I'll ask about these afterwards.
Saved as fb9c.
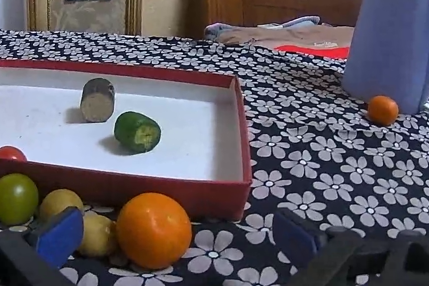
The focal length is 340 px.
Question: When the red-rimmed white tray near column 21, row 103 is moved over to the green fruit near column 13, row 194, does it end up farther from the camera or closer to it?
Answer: closer

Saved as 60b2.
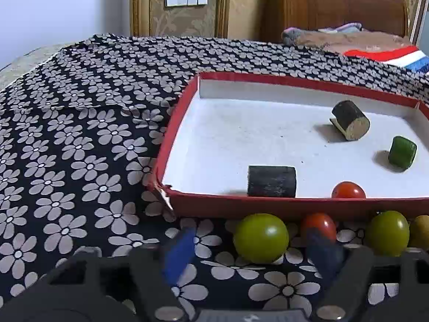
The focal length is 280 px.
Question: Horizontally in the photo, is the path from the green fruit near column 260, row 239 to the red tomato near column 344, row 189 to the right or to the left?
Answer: right

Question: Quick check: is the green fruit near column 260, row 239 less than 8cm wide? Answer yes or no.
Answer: yes

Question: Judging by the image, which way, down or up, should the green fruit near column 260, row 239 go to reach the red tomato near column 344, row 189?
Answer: up

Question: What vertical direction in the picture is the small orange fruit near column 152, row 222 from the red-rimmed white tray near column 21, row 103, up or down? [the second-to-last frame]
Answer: down

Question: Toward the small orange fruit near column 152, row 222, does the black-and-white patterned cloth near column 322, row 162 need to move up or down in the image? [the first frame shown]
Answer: down

